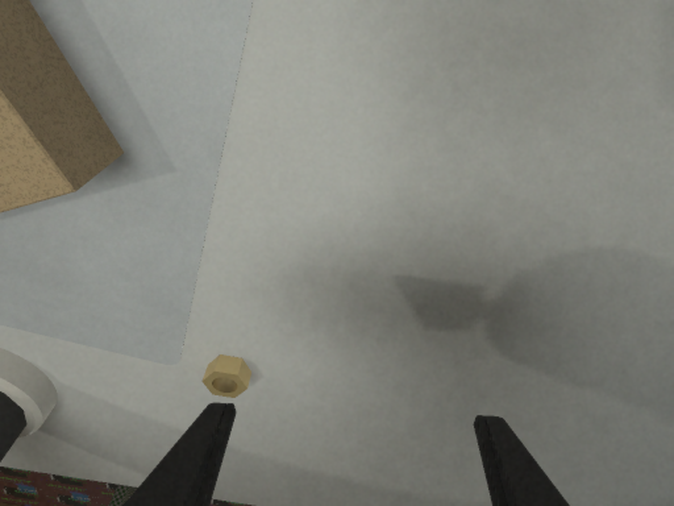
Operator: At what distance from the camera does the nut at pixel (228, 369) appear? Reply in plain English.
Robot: The range from the camera to the nut at pixel (228, 369) is 250 millimeters.
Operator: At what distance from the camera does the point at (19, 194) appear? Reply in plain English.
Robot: The range from the camera to the point at (19, 194) is 146 millimeters.
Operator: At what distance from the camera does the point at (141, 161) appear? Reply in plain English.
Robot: The range from the camera to the point at (141, 161) is 180 millimeters.
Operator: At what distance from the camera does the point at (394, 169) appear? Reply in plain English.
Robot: The range from the camera to the point at (394, 169) is 179 millimeters.
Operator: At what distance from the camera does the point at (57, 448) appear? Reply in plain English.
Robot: The range from the camera to the point at (57, 448) is 338 millimeters.
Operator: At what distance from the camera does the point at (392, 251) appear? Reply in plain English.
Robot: The range from the camera to the point at (392, 251) is 206 millimeters.
